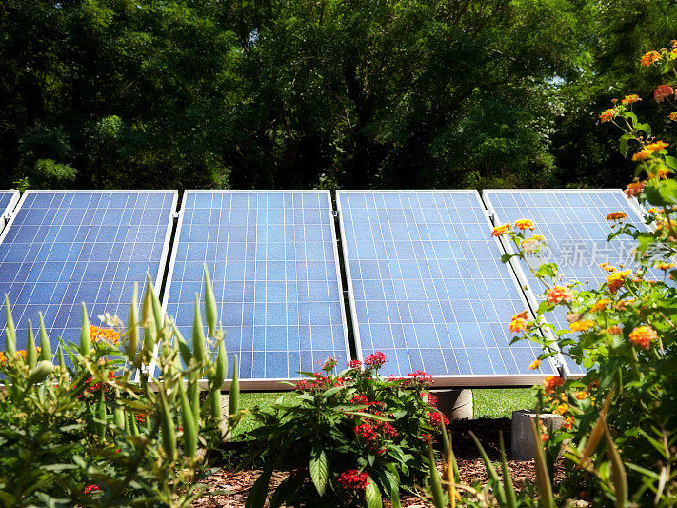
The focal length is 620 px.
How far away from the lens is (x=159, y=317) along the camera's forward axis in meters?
2.46

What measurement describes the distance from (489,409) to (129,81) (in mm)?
16802

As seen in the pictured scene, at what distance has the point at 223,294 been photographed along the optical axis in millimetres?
6266

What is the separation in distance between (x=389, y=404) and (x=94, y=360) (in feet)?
7.73

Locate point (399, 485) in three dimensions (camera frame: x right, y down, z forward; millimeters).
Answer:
(450, 1708, 4572)

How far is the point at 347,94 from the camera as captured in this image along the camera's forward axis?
2084 centimetres

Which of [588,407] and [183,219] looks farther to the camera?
[183,219]

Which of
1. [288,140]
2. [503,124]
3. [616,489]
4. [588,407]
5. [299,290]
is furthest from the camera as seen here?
[288,140]

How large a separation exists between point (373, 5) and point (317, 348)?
616 inches

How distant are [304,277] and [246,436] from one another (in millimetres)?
1782

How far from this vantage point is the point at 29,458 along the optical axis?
7.93ft

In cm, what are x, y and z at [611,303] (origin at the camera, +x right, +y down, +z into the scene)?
(163, 30, 366)

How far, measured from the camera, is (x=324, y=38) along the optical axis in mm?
19017

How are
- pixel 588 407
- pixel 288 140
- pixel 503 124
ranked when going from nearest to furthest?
pixel 588 407 < pixel 503 124 < pixel 288 140

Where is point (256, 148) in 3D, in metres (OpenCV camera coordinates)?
(-2.71, -3.51, 20.67)

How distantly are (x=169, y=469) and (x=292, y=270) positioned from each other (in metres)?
4.12

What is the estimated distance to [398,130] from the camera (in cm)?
1912

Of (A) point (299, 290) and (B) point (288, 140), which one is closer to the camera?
(A) point (299, 290)

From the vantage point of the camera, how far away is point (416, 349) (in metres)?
5.67

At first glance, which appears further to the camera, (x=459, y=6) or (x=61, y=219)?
(x=459, y=6)

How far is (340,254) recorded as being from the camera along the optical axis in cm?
762

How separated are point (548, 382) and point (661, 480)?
4.85ft

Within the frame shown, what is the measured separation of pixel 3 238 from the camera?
703 centimetres
